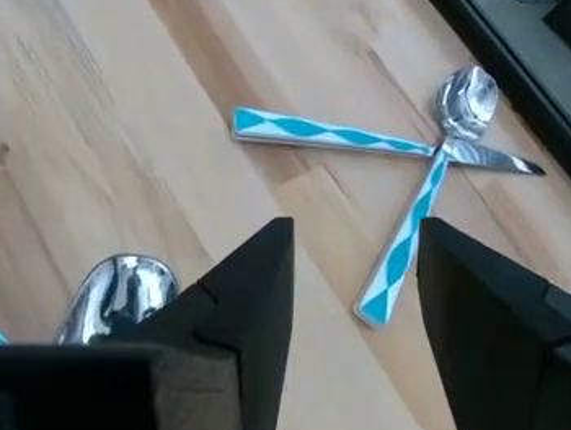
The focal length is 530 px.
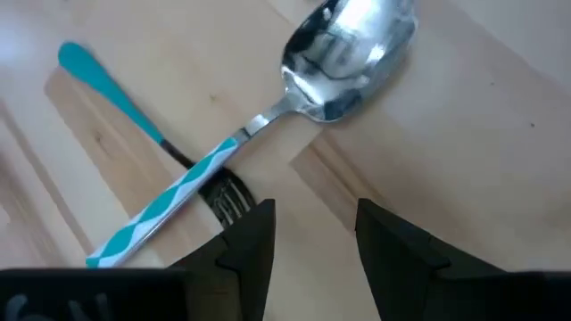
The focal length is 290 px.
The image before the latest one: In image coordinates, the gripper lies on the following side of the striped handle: left.
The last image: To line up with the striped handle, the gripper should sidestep left.
